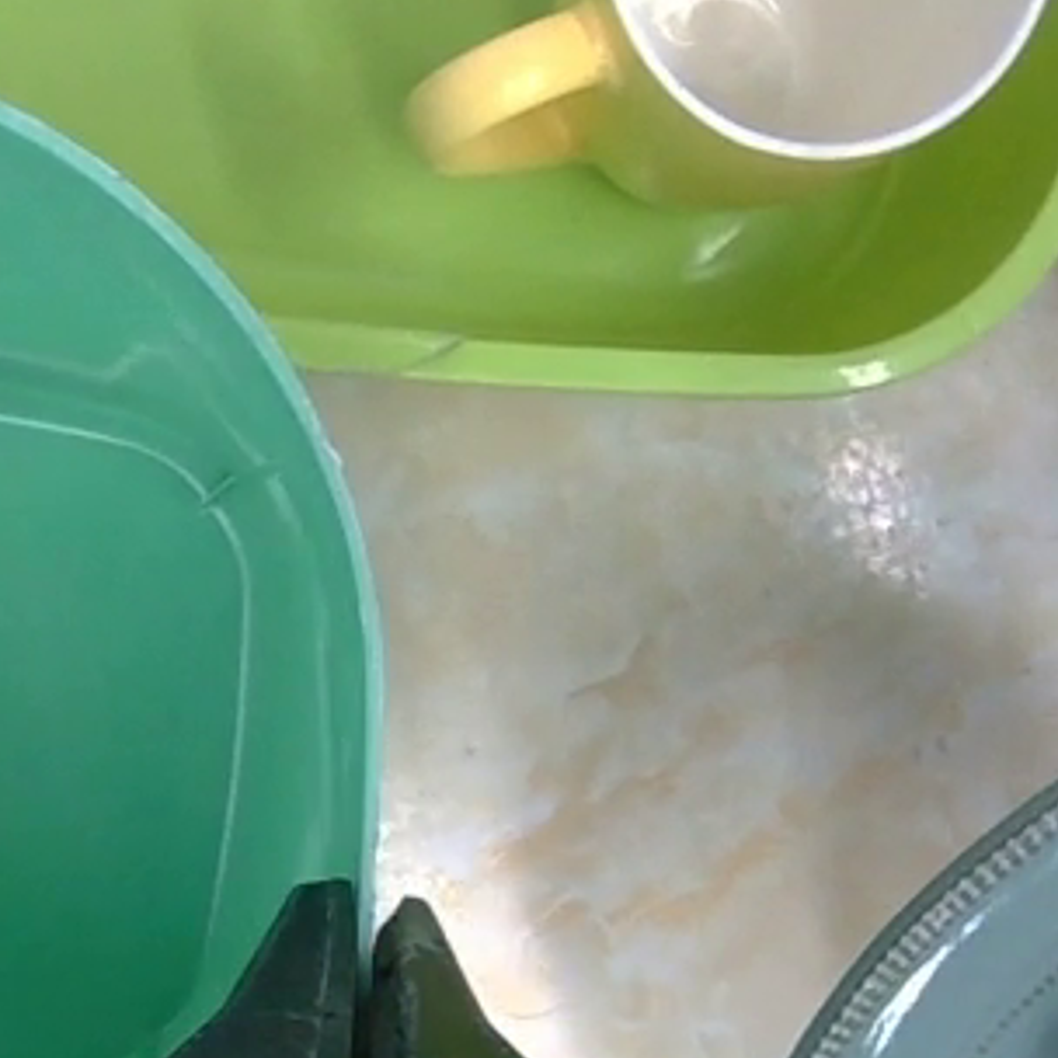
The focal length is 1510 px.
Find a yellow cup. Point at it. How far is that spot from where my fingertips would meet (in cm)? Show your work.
Where the fingertips would meet: at (358, 937), depth ≈ 14.9 cm
Yellow cup: at (781, 36), depth ≈ 28.7 cm
Ahead = object depth − fingertip depth = 28.7 − 14.9 = 13.8 cm
Right of the fingertips ≈ 8.1 cm
Down from the fingertips ≈ -15.5 cm
Distance = √(ahead² + right² + down²) = √(13.8² + 8.1² + (-15.5)²) = 22.3 cm
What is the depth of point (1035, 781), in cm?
39.1
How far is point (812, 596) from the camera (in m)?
0.382
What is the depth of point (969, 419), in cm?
37.6
